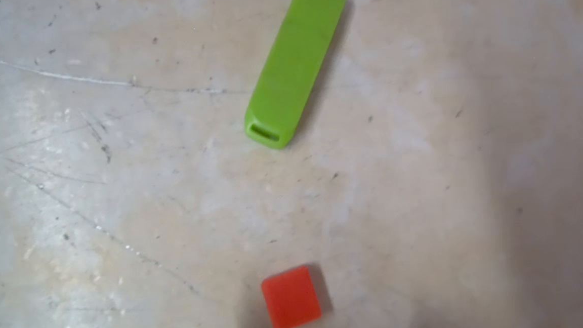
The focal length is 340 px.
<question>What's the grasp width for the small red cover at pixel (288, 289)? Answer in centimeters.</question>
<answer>1.7cm.</answer>
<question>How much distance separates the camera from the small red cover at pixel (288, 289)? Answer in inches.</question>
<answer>4.6in.</answer>
